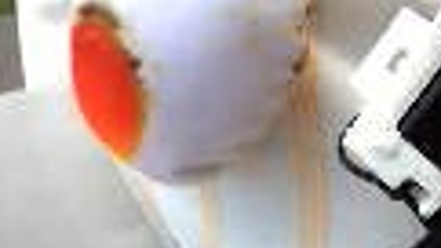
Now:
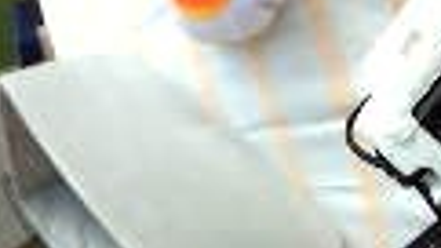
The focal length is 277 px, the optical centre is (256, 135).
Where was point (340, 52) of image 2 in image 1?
[323, 233]
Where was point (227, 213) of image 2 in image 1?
out of view
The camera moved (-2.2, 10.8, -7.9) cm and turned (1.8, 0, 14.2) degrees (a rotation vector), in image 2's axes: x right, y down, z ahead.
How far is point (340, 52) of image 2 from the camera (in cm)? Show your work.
Match in image 1: (323, 233)
Lens distortion: small
With the camera's turn undone = (323, 233) rotated by (-1.8, 0, -14.2) degrees = (347, 223)
Shift in y = 223 - 52 = 171 px
Pixels from centre = 223 - 135 = 88 px
Depth = (focal length · move down - pixels from centre · move ahead) / shift = (277 · 10.8 - 88 · (-7.9)) / 171 = (2991.6 - (-695.2)) / 171 = 3686.8 / 171 = 21.6 cm
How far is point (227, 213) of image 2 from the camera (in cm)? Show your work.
Match in image 1: out of view, so can't triangulate
Estimated depth ≈ 21.4 cm
